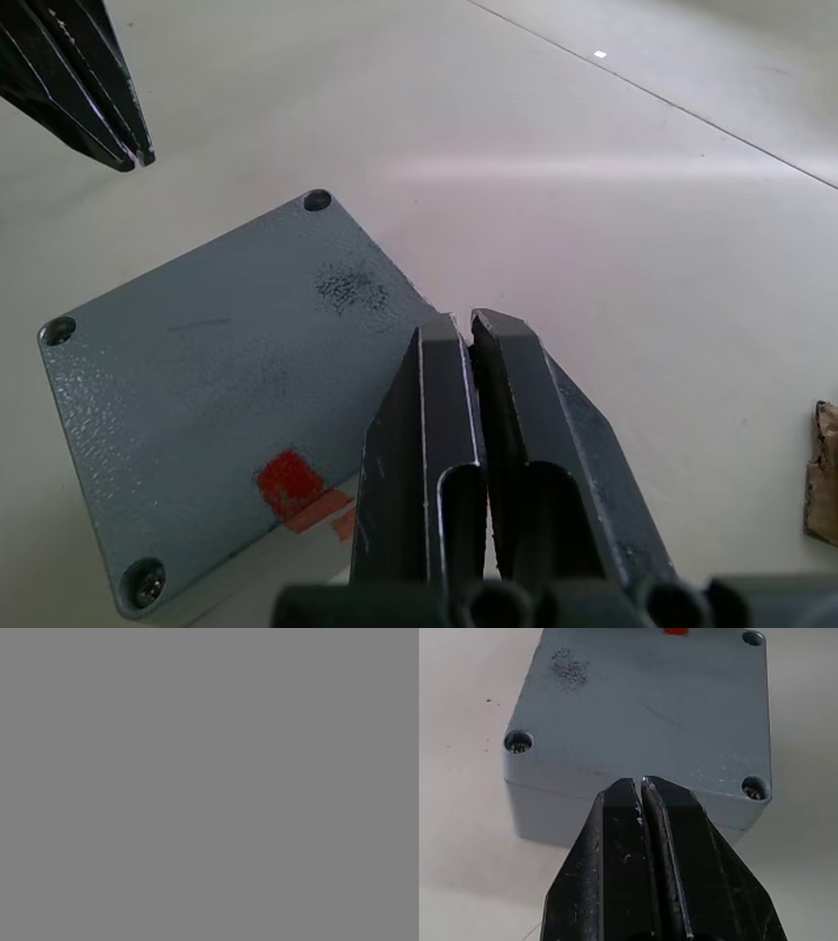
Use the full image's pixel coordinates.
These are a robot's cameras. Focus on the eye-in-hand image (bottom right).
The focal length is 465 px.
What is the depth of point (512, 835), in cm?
17.4
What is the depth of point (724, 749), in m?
0.134
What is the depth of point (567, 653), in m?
0.150
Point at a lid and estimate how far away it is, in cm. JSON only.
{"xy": [647, 700], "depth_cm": 14.2}
